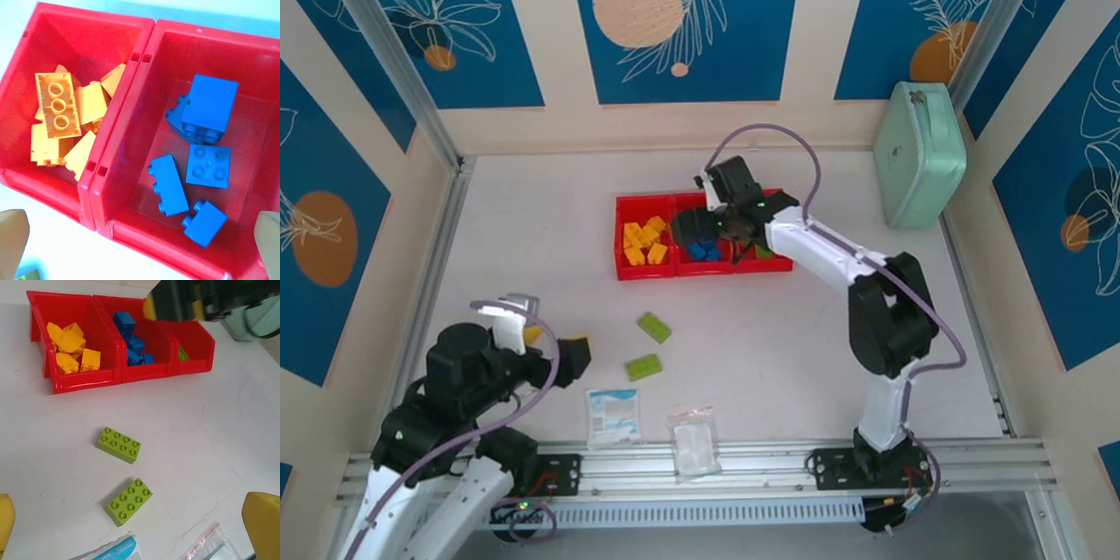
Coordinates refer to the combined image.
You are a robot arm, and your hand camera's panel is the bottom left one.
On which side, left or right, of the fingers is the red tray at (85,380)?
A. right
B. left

B. left

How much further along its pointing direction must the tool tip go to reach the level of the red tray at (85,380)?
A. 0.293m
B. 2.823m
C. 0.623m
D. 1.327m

A. 0.293m

